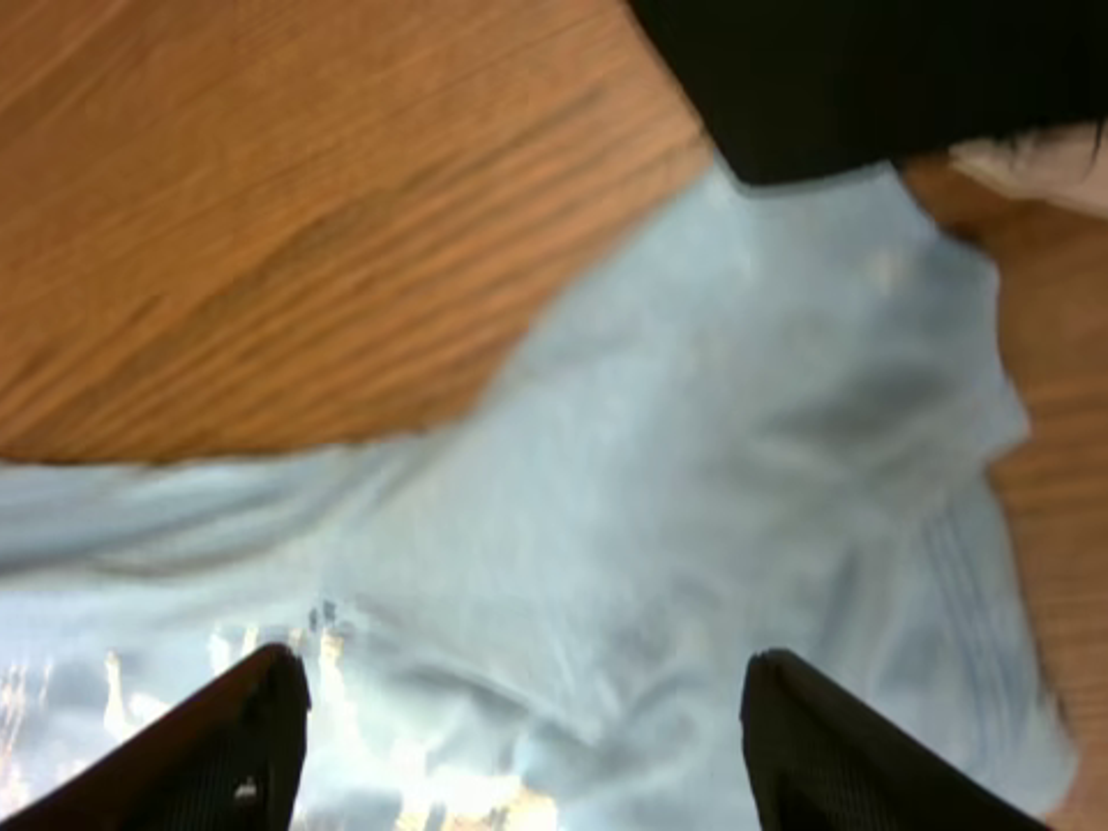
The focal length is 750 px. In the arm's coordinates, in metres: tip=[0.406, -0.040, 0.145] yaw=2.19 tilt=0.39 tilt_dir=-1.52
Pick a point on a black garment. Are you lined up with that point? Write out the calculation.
Black garment: at (834, 84)
Spot straight below the gripper: (684, 424)
Gap right in the image ≈ 0.032 m
Gap up in the image ≈ 0.080 m
Image right, in the arm's axes = (cos(yaw), sin(yaw)) = (cos(2.19), sin(2.19)) = (-0.580, 0.814)
Image up, in the arm's axes = (-sin(yaw), cos(yaw)) = (-0.814, -0.580)
Move = gap right · image right + gap up · image up = 0.032 · (-0.580, 0.814) + 0.080 · (-0.814, -0.580) = (-0.084, -0.020) m
Goal = tip + move = (0.406, -0.040) + (-0.084, -0.020) = (0.322, -0.060) m
Length of the move = √((-0.084)² + (-0.020)²) = 0.086 m
Lined up (within 0.02 m)? 0.086 ≥ 0.02, so no
